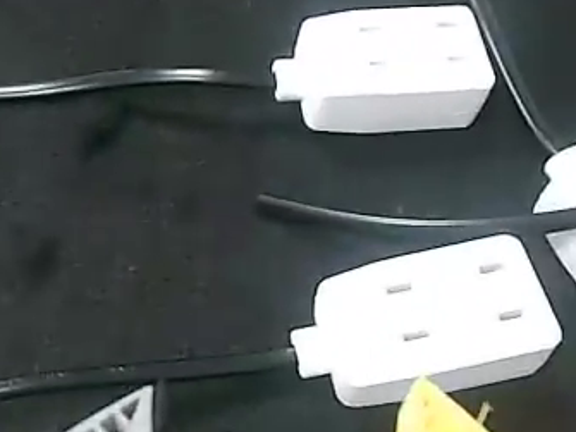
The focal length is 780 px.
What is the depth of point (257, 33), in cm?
23.9
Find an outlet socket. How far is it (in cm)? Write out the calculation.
Position in the image: (425, 320)
Edge pixels: (297, 352), (547, 297)
Size in the image = sqrt((547 - 297)^2 + (352 - 297)^2) = 256 px
Actual size ≈ 5.7 cm
Distance = focal length * actual size / size in the image = 780 * 5.7 / 256 = 17.4 cm
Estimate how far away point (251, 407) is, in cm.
18.7
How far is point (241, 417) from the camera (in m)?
0.186
